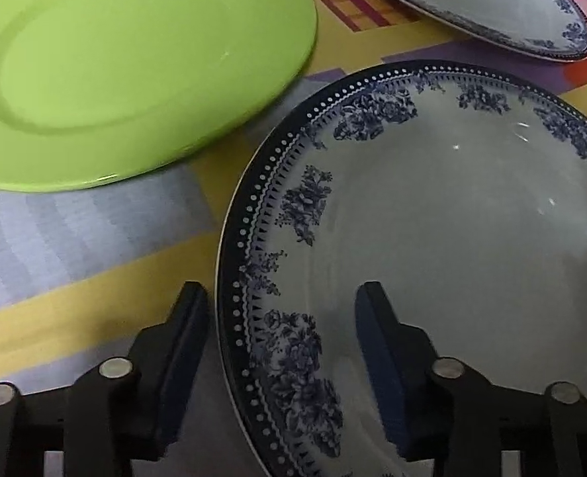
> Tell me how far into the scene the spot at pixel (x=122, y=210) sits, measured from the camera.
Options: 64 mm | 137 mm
137 mm
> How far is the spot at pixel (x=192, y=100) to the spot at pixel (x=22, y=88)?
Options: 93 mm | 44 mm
93 mm
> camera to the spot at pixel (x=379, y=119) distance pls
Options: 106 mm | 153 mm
153 mm
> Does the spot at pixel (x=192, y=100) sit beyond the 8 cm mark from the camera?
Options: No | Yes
Yes
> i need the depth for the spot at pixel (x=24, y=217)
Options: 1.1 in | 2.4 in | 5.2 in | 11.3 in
5.2 in
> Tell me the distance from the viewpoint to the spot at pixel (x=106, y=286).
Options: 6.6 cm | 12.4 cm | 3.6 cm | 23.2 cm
12.4 cm
